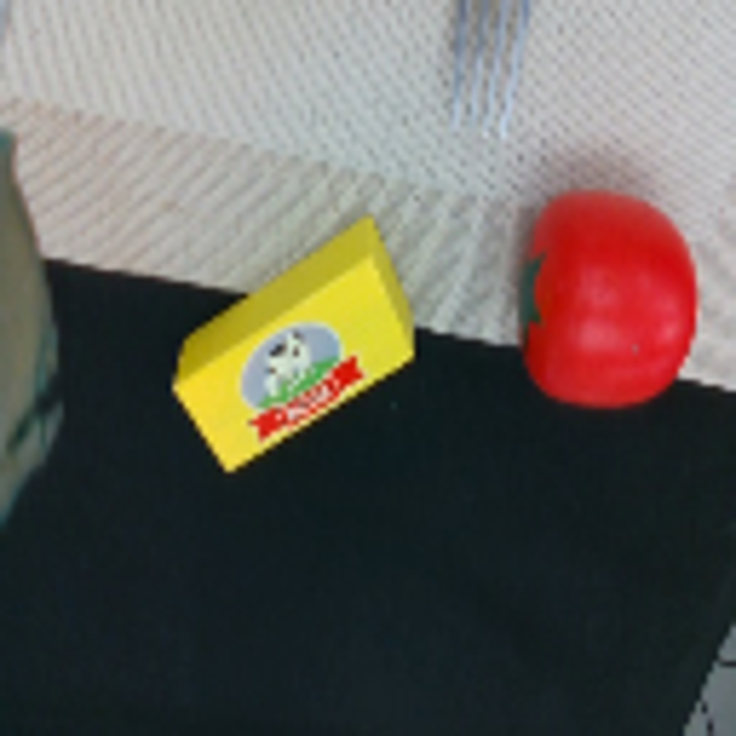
| viewer distance to the surface at (646,227) | 8.8 inches |
| estimated 3D distance, the yellow block located at (296,353) to the surface at (497,508) | 4.3 inches |
| nearer to lens (the surface at (296,353) / the surface at (451,560)) | the surface at (296,353) |
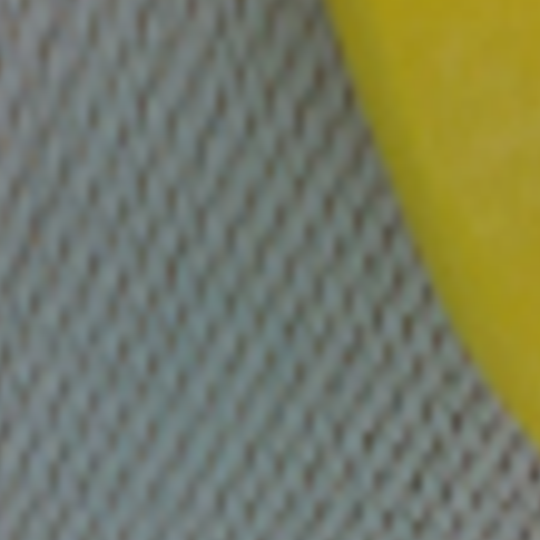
| viewer distance to the woven placemat located at (44,476) | 3.9 inches |
| estimated 3D distance, the surface at (279,93) to the woven placemat located at (44,476) | 1.2 inches |
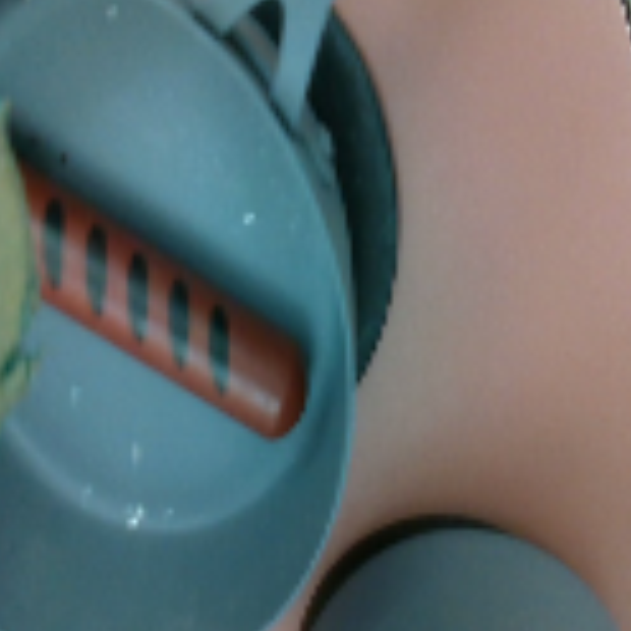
| viewer distance to the surface at (201,485) | 6.7 inches |
| estimated 3D distance, the small grey pan located at (145,470) to the surface at (201,485) | 0.6 inches |
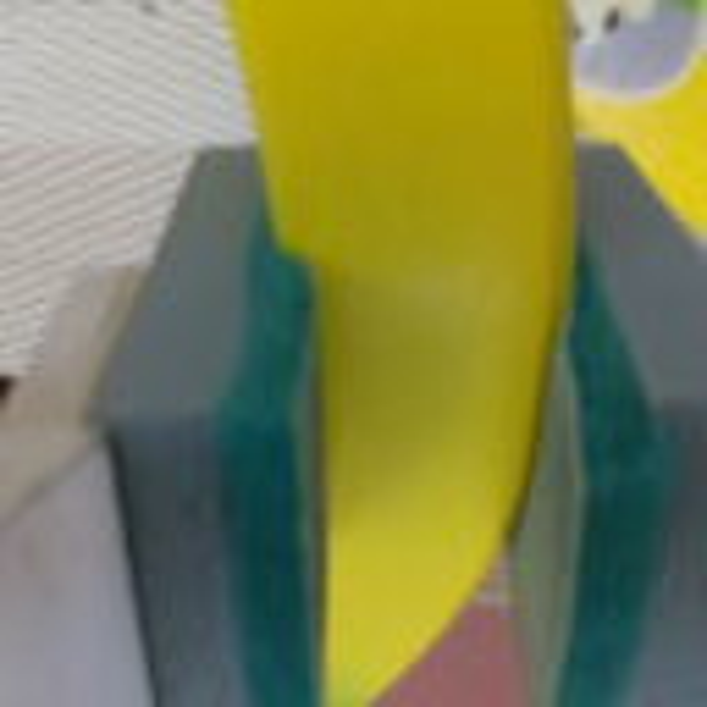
| viewer distance to the surface at (599,74) | 5.3 inches |
| estimated 3D distance, the surface at (599,74) to the surface at (682,41) | 0.7 inches |
